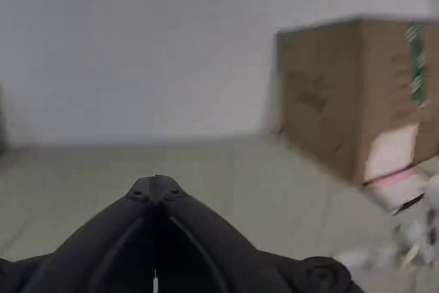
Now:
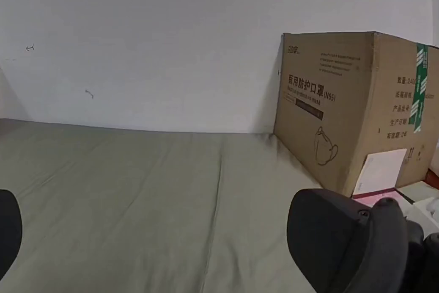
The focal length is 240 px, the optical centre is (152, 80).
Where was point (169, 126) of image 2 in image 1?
[177, 136]
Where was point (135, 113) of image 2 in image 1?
[141, 127]
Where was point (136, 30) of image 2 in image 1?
[133, 47]
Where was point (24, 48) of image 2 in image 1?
[28, 76]
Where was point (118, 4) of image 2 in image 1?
[112, 23]
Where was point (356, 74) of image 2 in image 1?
[350, 59]
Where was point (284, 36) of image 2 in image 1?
[278, 34]
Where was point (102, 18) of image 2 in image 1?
[99, 39]
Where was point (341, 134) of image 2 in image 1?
[344, 122]
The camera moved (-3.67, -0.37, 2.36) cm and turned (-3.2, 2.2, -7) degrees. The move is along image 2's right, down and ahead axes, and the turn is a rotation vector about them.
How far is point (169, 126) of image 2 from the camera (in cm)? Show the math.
In image 1: (177, 136)
Lens distortion: small
Corrected for the turn = (177, 136) rotated by (3.2, -2.2, 7) degrees = (161, 124)
Parallax in x = 161 − 169 = -8 px, too small to triangulate
Depth by eye ≈ 113.9 cm
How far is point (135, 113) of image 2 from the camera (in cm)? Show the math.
In image 1: (141, 127)
Lens distortion: small
Corrected for the turn = (141, 127) rotated by (3.2, -2.2, 7) degrees = (127, 111)
Parallax in x = 127 − 135 = -8 px, too small to triangulate
Depth by eye ≈ 114.3 cm
